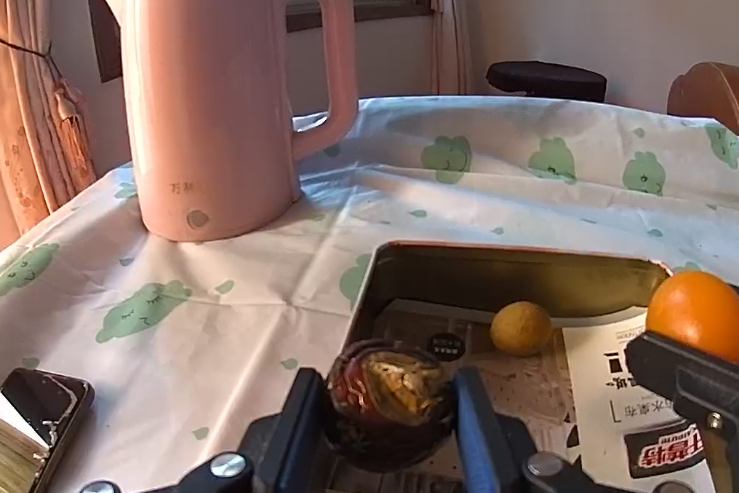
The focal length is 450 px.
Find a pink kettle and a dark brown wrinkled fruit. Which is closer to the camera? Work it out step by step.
Pink kettle: pixel (215, 143), depth ≈ 28.9 cm
Dark brown wrinkled fruit: pixel (389, 412), depth ≈ 10.3 cm
Depths: 10.3 < 28.9
Closer: dark brown wrinkled fruit
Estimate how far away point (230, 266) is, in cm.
28.6
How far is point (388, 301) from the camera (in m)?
0.233
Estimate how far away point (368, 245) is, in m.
0.294
